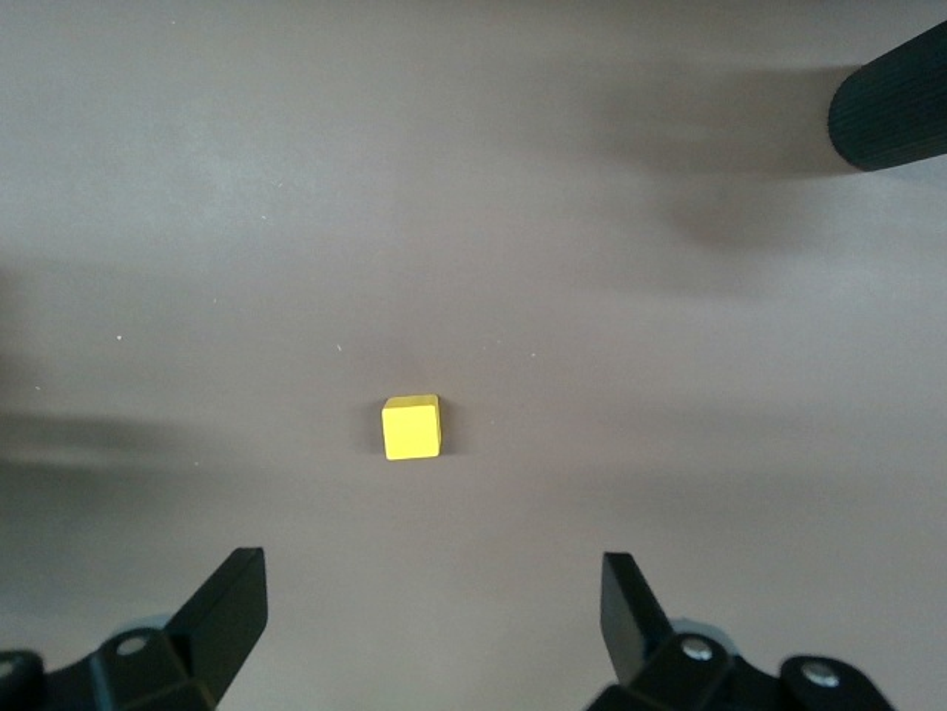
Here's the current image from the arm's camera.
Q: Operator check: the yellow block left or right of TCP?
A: Left.
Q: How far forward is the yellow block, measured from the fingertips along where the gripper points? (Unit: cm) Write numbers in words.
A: Thirty-six centimetres.
